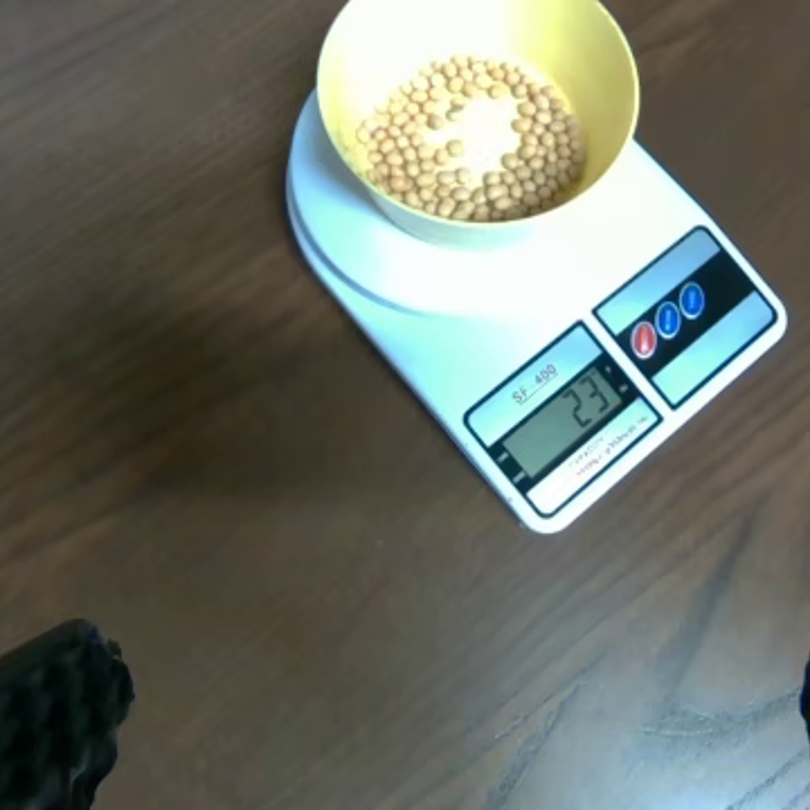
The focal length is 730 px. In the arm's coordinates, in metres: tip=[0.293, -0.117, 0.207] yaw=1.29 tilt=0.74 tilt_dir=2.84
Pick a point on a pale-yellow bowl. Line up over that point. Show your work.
Pale-yellow bowl: at (556, 34)
Going straight down, the gripper lands at: (451, 634)
Offset right in the picture ≈ 0.038 m
Offset up in the picture ≈ 0.236 m
Picture right, in the arm's axes = (cos(yaw), sin(yaw)) = (cos(1.29), sin(1.29)) = (0.277, 0.961)
Picture up, in the arm's axes = (-sin(yaw), cos(yaw)) = (-0.961, 0.277)
Move = offset right × picture right + offset up × picture up = 0.038 × (0.277, 0.961) + 0.236 × (-0.961, 0.277) = (-0.216, 0.102) m
Goal = tip + move = (0.293, -0.117) + (-0.216, 0.102) = (0.077, -0.015) m
Distance to move = √((-0.216)² + 0.102²) = 0.239 m
Lined up before moving (within 0.02 m)? 0.239 ≥ 0.02, so no
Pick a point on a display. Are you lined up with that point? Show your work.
Display: at (565, 419)
Going straight down, the gripper lands at: (451, 634)
Offset right in the picture ≈ 0.046 m
Offset up in the picture ≈ 0.086 m
Picture right, in the arm's axes = (cos(yaw), sin(yaw)) = (cos(1.29), sin(1.29)) = (0.277, 0.961)
Picture up, in the arm's axes = (-sin(yaw), cos(yaw)) = (-0.961, 0.277)
Move = offset right × picture right + offset up × picture up = 0.046 × (0.277, 0.961) + 0.086 × (-0.961, 0.277) = (-0.070, 0.068) m
Goal = tip + move = (0.293, -0.117) + (-0.070, 0.068) = (0.223, -0.049) m
Distance to move = √((-0.070)² + 0.068²) = 0.098 m
Lined up (within 0.02 m)? 0.098 ≥ 0.02, so no
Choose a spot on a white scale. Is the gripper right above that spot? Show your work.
White scale: at (565, 338)
Going straight down, the gripper lands at: (451, 634)
Offset right in the picture ≈ 0.045 m
Offset up in the picture ≈ 0.120 m
Picture right, in the arm's axes = (cos(yaw), sin(yaw)) = (cos(1.29), sin(1.29)) = (0.277, 0.961)
Picture up, in the arm's axes = (-sin(yaw), cos(yaw)) = (-0.961, 0.277)
Move = offset right × picture right + offset up × picture up = 0.045 × (0.277, 0.961) + 0.120 × (-0.961, 0.277) = (-0.103, 0.076) m
Goal = tip + move = (0.293, -0.117) + (-0.103, 0.076) = (0.190, -0.041) m
Distance to move = √((-0.103)² + 0.076²) = 0.128 m
Lined up (within 0.02 m)? 0.128 ≥ 0.02, so no
